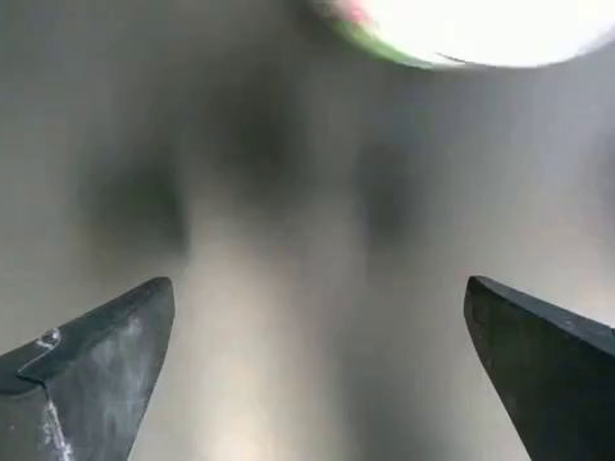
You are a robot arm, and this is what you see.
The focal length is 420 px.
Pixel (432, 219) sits 5in from the camera.
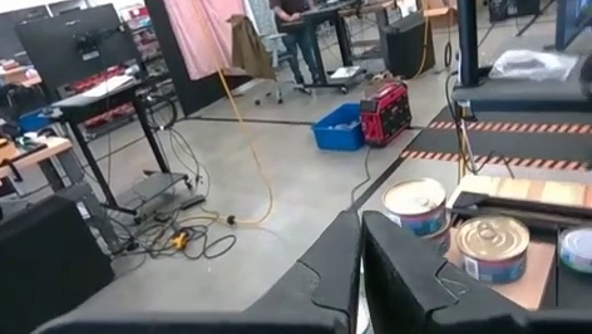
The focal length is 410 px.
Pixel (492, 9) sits 216in from the camera.
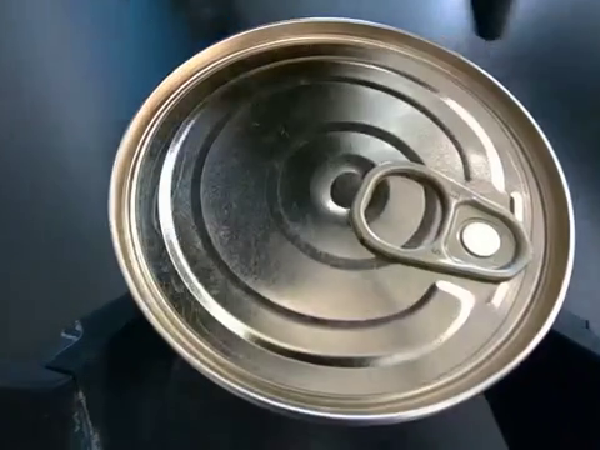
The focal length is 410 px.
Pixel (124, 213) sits 3in from the camera.
